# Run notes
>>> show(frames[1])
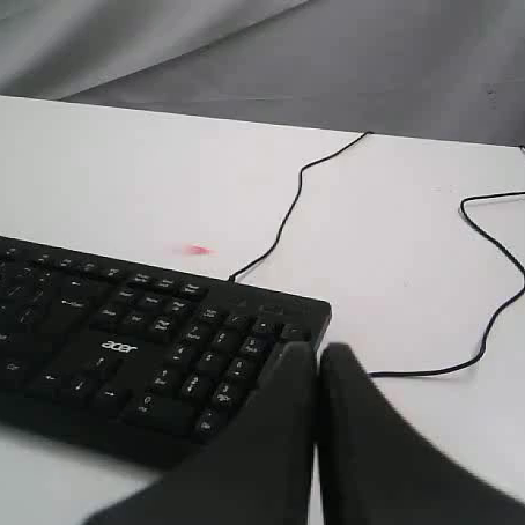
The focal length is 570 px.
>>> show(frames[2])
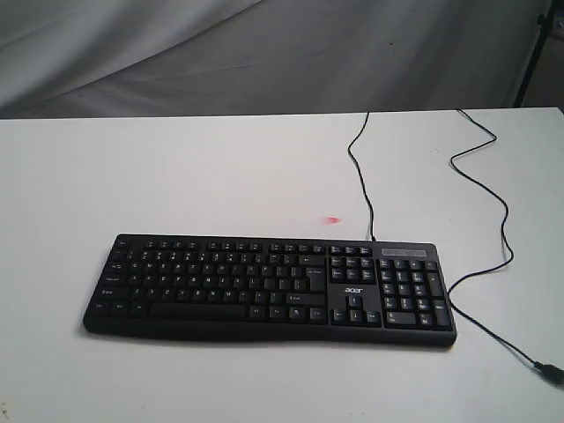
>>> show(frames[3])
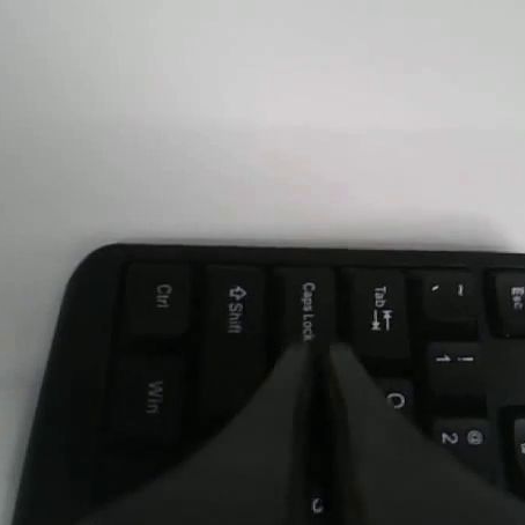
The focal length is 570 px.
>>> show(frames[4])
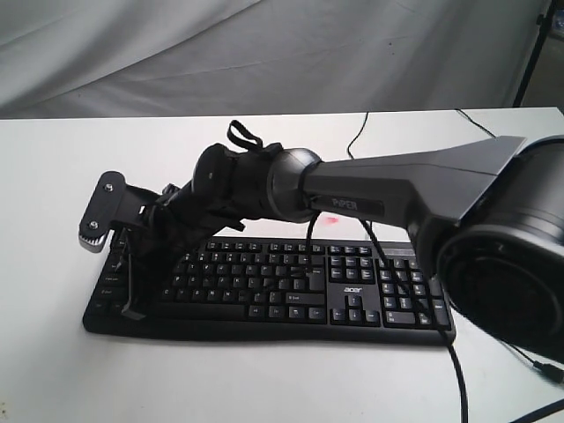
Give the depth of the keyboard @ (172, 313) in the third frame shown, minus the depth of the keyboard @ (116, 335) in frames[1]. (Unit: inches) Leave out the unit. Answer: -8.2
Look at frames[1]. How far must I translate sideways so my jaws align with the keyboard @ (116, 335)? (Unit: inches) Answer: left 4.7
